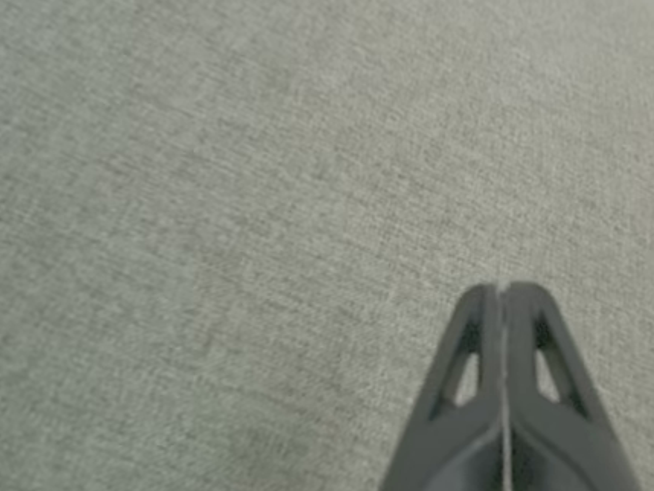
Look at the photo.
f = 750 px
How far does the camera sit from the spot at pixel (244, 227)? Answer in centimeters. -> 17.0 centimeters or so.
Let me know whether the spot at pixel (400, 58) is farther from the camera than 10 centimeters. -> yes
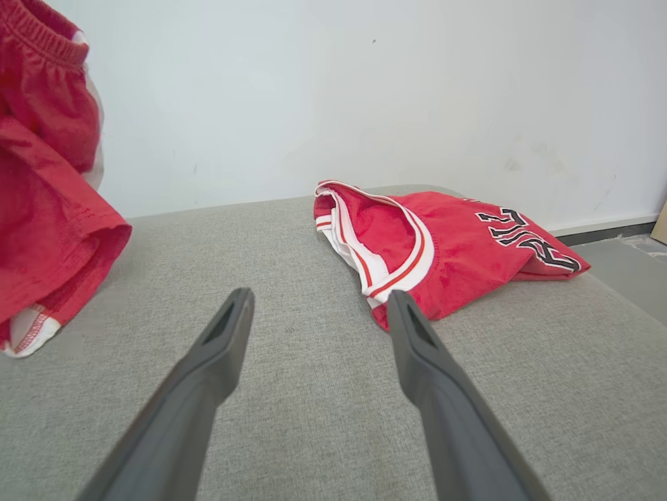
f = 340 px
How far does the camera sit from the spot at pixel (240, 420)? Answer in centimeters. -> 18.8 centimeters or so.
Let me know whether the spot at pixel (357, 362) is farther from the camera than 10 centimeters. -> yes
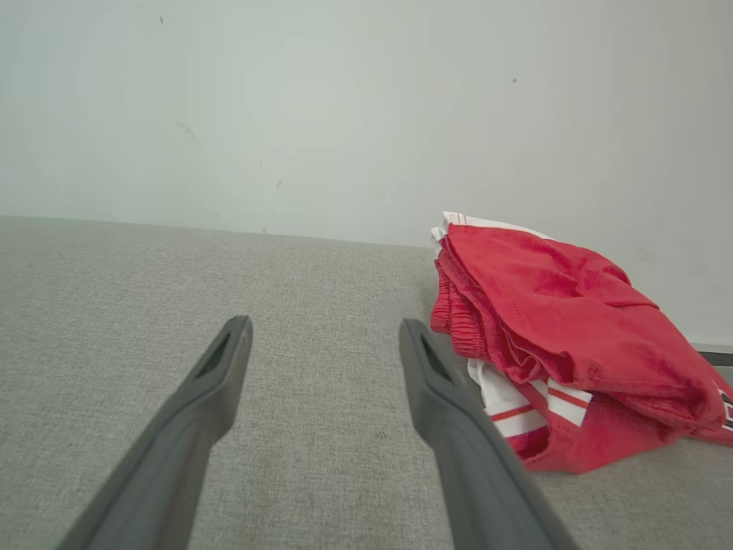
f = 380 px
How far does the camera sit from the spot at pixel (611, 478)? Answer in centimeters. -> 21.5 centimeters or so.
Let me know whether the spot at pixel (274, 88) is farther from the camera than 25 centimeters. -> yes
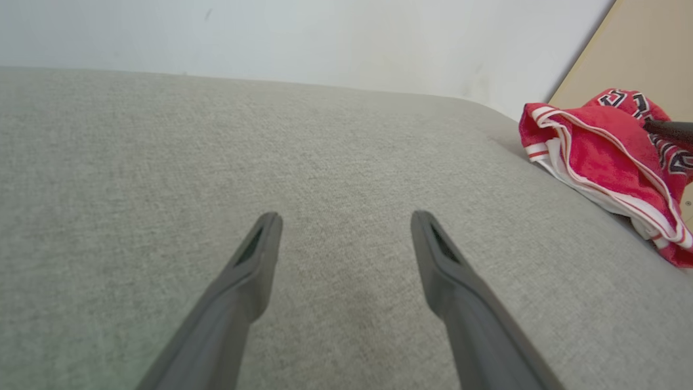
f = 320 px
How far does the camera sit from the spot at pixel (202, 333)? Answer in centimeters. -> 6.4 centimeters or so.
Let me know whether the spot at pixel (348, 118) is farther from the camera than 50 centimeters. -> no
